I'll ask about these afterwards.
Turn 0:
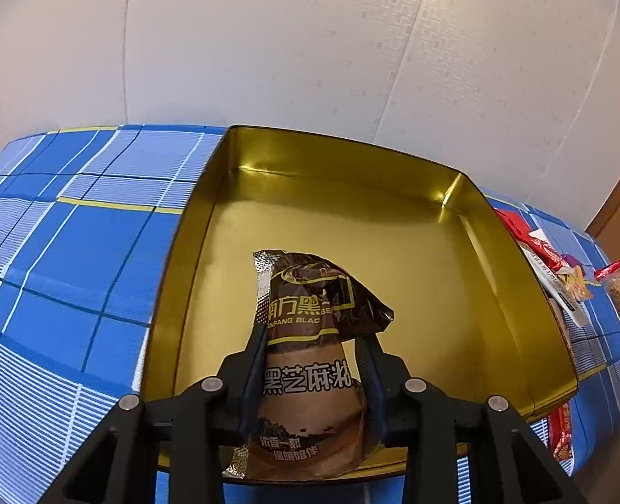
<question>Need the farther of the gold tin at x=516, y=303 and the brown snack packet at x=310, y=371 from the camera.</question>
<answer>Farther: the gold tin</answer>
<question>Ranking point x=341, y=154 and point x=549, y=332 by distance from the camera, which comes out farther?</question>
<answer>Looks like point x=341, y=154.</answer>
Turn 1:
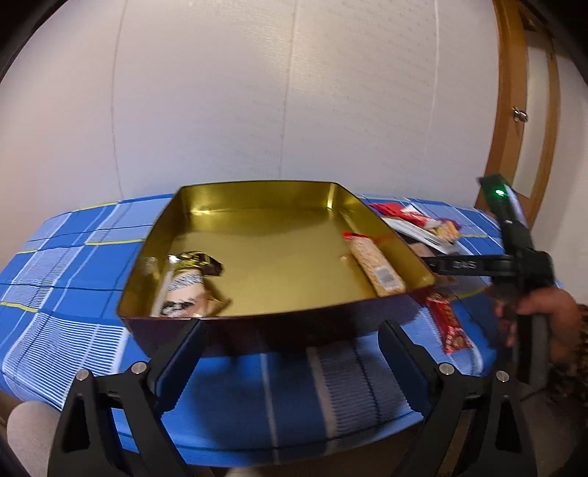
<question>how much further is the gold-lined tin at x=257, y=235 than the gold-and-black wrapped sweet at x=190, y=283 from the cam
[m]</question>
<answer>The gold-lined tin at x=257, y=235 sits 0.137 metres further back.</answer>
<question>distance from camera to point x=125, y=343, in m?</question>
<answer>Depth: 0.153 metres.</answer>
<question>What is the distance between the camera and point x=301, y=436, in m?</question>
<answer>Close to 0.115 metres.</answer>
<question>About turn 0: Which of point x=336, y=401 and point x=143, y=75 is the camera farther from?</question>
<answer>Point x=143, y=75.</answer>
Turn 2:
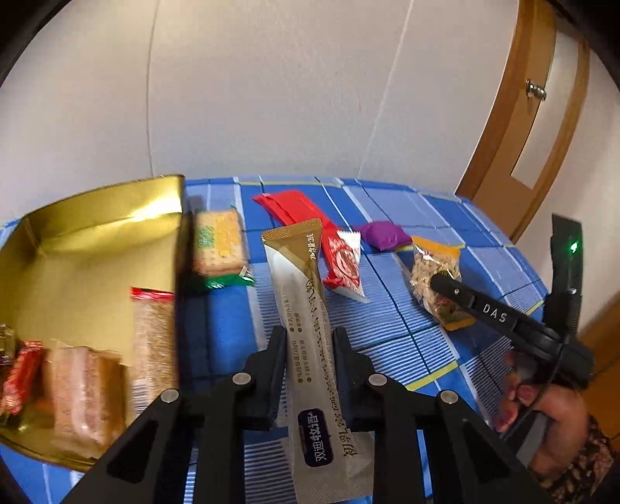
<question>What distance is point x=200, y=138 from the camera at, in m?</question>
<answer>0.307 metres or so.</answer>
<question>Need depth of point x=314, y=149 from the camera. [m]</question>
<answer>0.390 metres or so.</answer>
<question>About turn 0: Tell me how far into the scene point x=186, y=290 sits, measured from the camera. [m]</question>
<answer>Approximately 0.166 metres.</answer>
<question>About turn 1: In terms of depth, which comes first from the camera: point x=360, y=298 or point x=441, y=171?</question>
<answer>Point x=360, y=298, I think.</answer>
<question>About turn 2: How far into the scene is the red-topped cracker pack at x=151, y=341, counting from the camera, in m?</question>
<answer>Estimated at 0.124 metres.</answer>
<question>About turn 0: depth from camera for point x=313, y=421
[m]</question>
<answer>Close to 0.082 metres.</answer>
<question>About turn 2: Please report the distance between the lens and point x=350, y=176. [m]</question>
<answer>Maybe 0.457 metres.</answer>
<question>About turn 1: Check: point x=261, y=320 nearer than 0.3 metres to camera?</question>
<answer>yes</answer>
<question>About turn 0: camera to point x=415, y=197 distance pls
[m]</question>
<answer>Somewhere near 0.322 metres.</answer>
